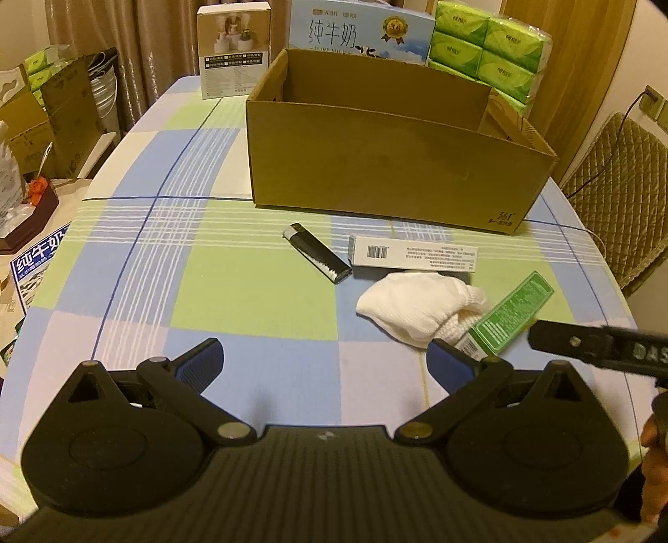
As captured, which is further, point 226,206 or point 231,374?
point 226,206

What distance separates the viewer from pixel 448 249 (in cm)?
28.1

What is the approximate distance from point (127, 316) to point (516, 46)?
783 mm

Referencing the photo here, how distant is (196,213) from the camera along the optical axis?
333 millimetres

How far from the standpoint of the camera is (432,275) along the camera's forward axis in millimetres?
271

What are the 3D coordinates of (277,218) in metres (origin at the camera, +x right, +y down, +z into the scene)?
(-0.053, -0.053, 0.341)

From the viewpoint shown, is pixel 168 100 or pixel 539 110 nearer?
pixel 168 100

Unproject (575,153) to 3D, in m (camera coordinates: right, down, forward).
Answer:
(0.883, -0.397, 0.784)

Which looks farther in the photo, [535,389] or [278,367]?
[278,367]

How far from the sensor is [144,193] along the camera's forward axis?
13.65 inches

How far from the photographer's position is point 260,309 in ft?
0.879

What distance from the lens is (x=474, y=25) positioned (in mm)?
462

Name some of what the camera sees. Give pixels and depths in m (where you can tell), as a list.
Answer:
- black lighter (315, 252): 0.306 m
- milk carton case (358, 29): 0.461 m
- quilted chair (614, 192)
- long white carton (413, 255): 0.280 m
- small white box (234, 50): 0.453 m
- white cloth (417, 304): 0.236 m

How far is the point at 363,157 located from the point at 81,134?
47.88 inches

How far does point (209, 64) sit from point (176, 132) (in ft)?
0.521

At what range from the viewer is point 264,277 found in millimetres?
290

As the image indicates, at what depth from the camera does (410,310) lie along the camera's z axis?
23.6 cm

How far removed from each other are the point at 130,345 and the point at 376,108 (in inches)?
18.12
